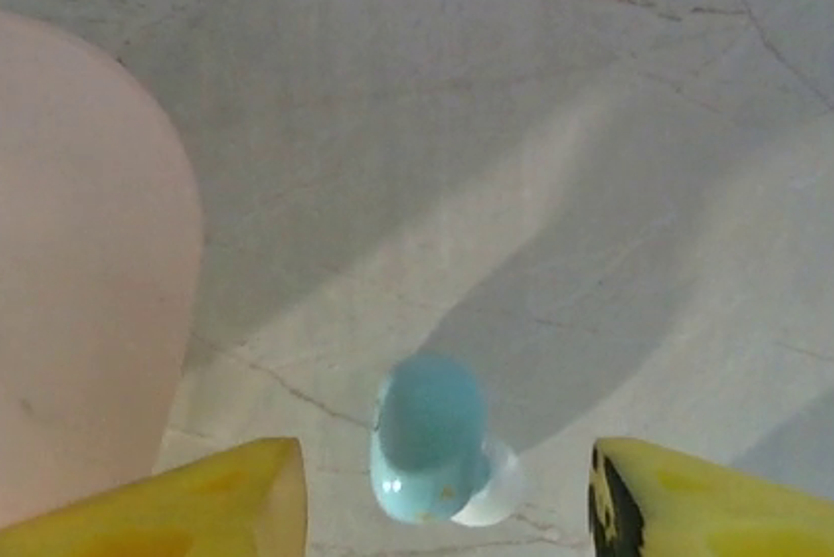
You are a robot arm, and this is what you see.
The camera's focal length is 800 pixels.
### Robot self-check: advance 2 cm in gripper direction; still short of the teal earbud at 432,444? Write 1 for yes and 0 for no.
0

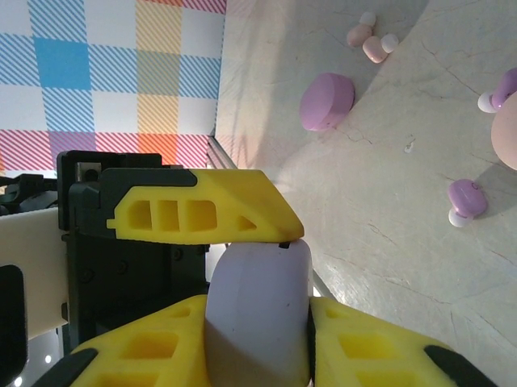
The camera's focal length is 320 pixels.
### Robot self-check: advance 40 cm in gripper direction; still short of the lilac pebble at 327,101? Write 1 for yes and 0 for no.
0

